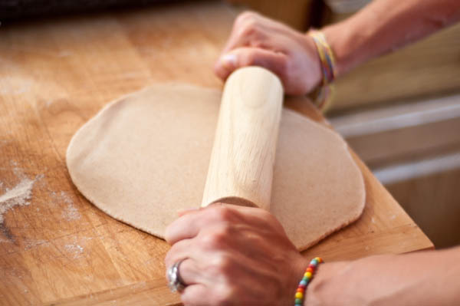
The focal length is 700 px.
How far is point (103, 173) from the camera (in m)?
0.625
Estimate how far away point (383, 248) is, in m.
0.587
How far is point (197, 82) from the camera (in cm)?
77.3
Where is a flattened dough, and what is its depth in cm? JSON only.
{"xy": [177, 155], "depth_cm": 64.7}
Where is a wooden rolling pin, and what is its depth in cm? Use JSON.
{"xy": [244, 140], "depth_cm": 61.6}
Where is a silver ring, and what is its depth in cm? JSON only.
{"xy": [175, 278], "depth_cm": 52.7}
